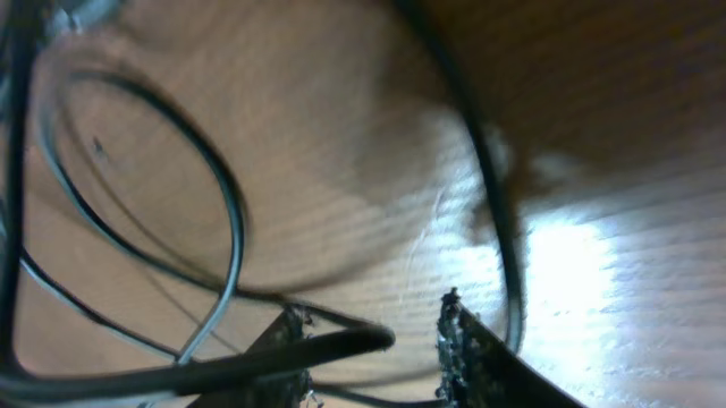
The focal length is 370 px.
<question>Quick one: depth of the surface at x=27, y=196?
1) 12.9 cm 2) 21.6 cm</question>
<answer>2) 21.6 cm</answer>
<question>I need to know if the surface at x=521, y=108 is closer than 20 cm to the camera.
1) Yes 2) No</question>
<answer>1) Yes</answer>
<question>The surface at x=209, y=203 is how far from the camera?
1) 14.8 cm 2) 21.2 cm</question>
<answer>1) 14.8 cm</answer>
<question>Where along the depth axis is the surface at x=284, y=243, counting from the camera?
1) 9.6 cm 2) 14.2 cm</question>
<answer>2) 14.2 cm</answer>
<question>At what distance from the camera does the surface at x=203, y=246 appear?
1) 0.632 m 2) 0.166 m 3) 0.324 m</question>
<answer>2) 0.166 m</answer>
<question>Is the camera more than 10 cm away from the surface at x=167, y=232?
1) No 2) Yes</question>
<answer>2) Yes</answer>
